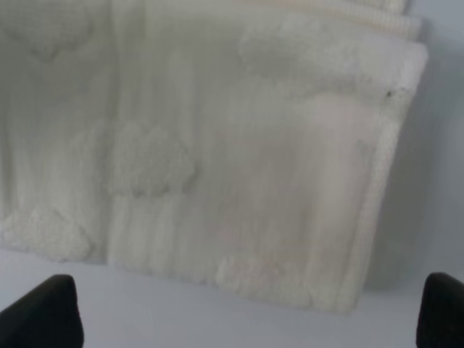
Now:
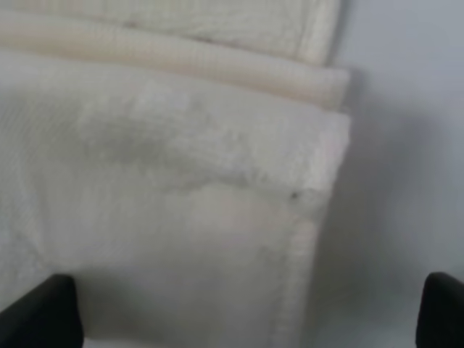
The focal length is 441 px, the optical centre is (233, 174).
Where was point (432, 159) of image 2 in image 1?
out of view
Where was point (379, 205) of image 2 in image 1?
[451, 118]
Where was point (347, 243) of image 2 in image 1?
[422, 150]
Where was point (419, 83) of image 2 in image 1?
out of view
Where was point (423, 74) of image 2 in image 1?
out of view
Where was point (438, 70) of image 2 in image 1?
out of view
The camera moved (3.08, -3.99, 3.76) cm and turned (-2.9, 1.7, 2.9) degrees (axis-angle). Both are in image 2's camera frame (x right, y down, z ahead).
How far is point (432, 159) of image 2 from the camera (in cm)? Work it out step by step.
Same point in image 1: out of view, so can't triangulate
Depth ≈ 11.3 cm
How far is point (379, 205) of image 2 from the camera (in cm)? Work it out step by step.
Same point in image 1: (451, 118)
Lens distortion: small
Corrected for the turn = (451, 118) rotated by (2.9, -1.7, -2.9) degrees = (433, 86)
Parallax in y = 86 − 205 = -119 px
Pixels from centre = 86 − 174 = -88 px
Depth = (focal length × move down − pixels from centre × move ahead) ÷ parallax = (441 × (-3.99) − (-88) × 3.76) ÷ (-119) = (-1759.59 − (-330.88)) ÷ (-119) = -1428.71 ÷ (-119) = 12.0 cm
